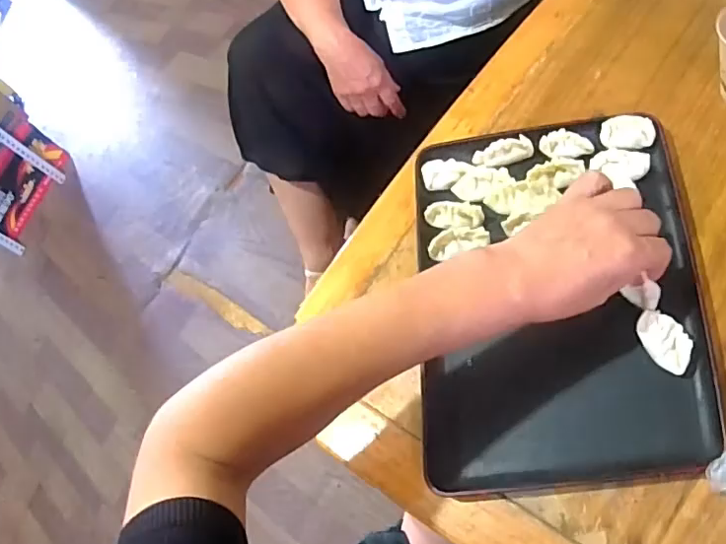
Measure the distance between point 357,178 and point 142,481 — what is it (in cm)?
68.9

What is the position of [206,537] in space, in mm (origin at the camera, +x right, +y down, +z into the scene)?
(-81, 126, 272)

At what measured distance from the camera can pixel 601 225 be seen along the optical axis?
0.374m

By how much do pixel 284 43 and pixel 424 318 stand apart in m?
0.602

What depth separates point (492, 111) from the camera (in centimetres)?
57.8

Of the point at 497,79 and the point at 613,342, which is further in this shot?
the point at 497,79

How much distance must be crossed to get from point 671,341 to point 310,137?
0.606 metres

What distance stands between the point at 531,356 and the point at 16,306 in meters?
1.900

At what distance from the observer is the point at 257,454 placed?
340 mm

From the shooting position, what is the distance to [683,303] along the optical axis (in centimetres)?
41.9

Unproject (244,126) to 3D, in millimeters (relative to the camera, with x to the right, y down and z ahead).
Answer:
(-183, -223, 891)

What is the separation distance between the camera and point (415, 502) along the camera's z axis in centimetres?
44.9

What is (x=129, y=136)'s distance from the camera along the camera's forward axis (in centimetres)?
192.8

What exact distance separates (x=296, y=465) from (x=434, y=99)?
2.446 feet

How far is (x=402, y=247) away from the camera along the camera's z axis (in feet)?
1.798

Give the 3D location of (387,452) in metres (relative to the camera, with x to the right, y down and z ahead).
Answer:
(0.018, 0.144, 0.469)

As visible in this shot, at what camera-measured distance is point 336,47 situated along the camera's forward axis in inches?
31.23

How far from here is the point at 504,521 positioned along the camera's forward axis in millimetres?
413

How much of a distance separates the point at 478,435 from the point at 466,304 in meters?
0.132
